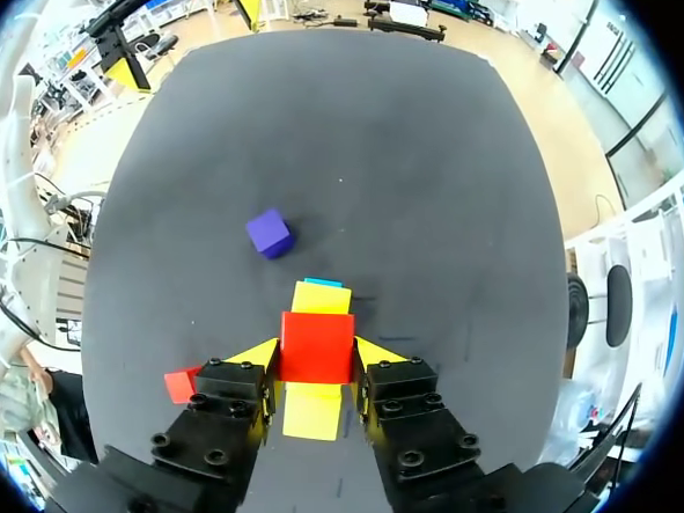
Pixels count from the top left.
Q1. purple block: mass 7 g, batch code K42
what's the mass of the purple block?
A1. 7 g

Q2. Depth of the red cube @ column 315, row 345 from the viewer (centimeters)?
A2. 9.9

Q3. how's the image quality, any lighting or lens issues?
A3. It's bright and reasonably clear, with strong fisheye distortion, dark corners and some washed-out background areas.

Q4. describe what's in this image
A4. A wrist camera looks down at a dark grey table where a two-finger gripper with yellow tips is at a red block, with yellow, blue, purple and red blocks nearby and a cluttered lab-like room around the table.

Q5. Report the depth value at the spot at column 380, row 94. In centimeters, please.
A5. 27.6

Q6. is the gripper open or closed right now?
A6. It's partly open, with its fingers on either side of a red block.

